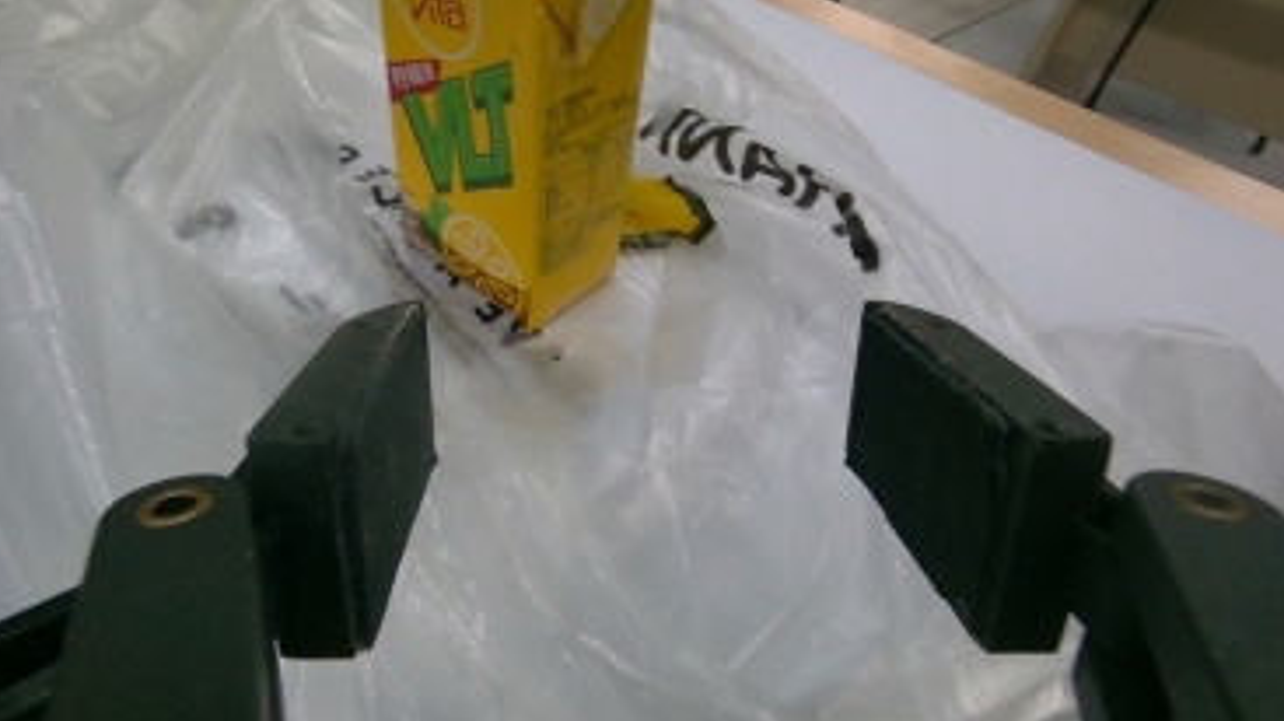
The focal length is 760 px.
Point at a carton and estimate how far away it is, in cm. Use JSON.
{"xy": [509, 106], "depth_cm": 19.2}
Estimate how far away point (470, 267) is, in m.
0.240
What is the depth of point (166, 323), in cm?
22.2
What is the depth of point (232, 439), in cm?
19.5
